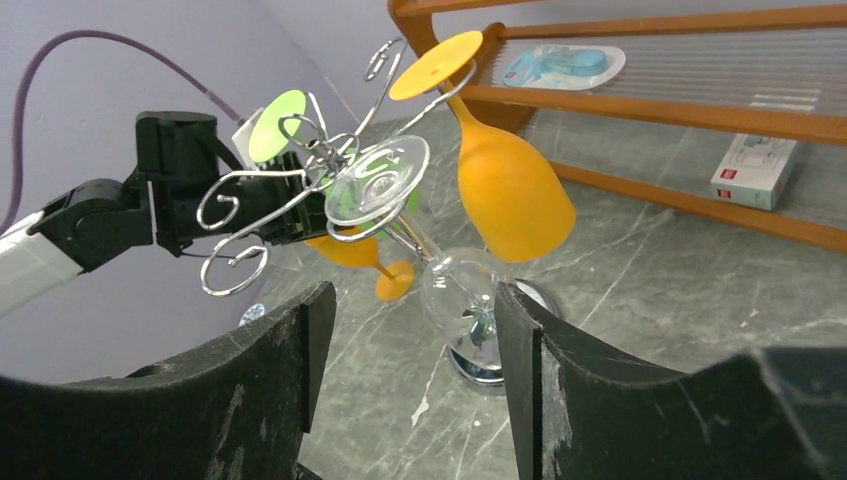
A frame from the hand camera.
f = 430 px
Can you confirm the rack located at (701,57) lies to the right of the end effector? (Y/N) Y.
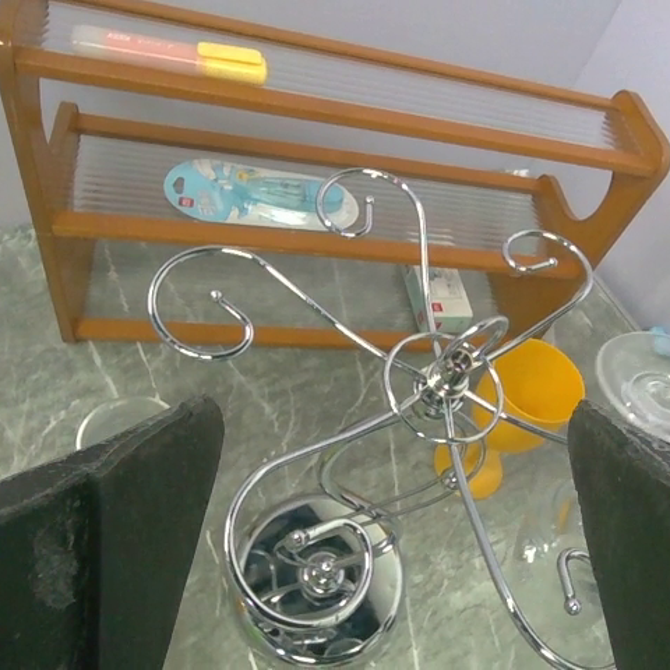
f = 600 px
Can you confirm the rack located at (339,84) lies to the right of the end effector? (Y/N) N.
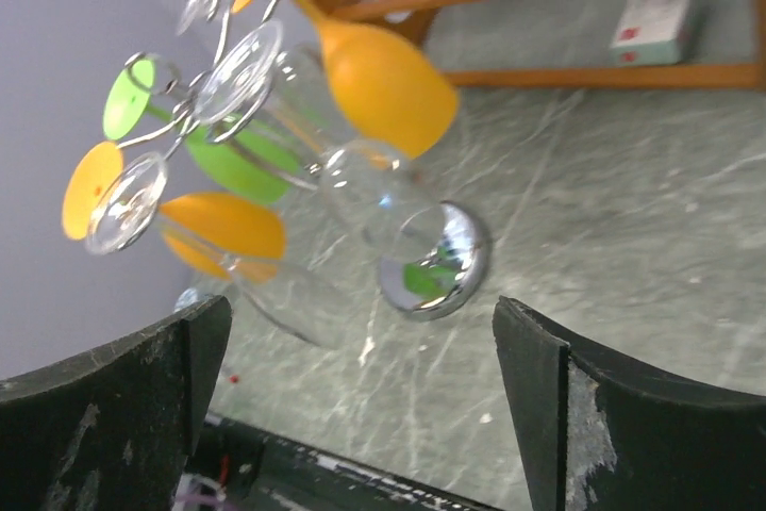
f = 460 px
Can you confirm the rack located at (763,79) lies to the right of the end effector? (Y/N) Y.
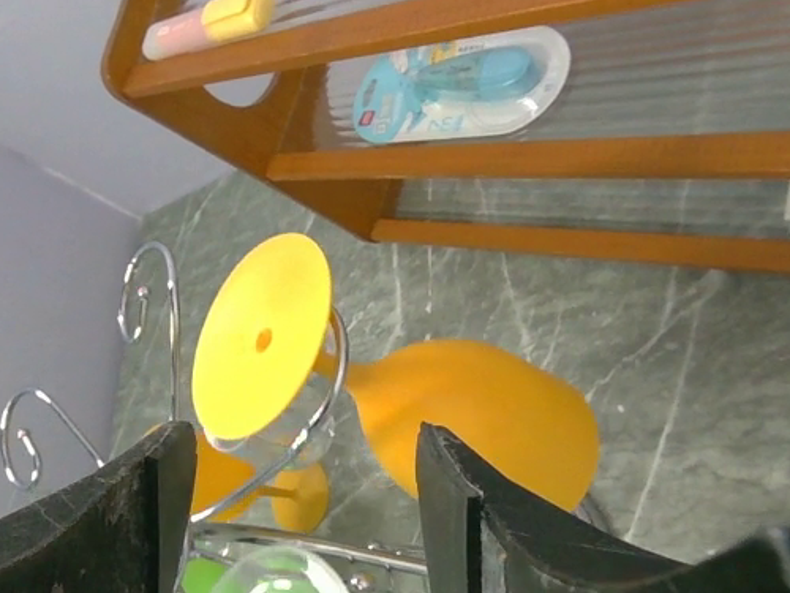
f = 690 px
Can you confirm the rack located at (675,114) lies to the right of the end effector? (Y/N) Y.
